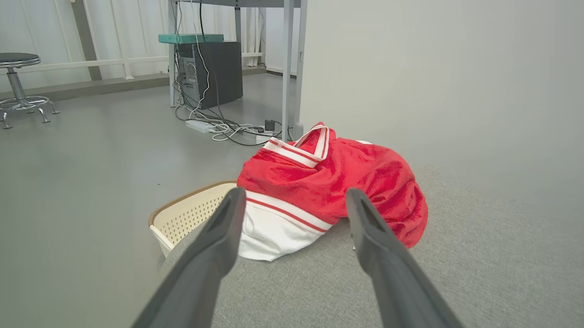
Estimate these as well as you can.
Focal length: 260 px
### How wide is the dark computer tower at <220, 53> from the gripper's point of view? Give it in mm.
~420 mm

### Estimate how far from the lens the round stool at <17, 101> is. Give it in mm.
~1487 mm

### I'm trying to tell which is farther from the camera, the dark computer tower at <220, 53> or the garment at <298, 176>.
The dark computer tower

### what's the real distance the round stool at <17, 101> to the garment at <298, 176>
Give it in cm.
~214.2 cm

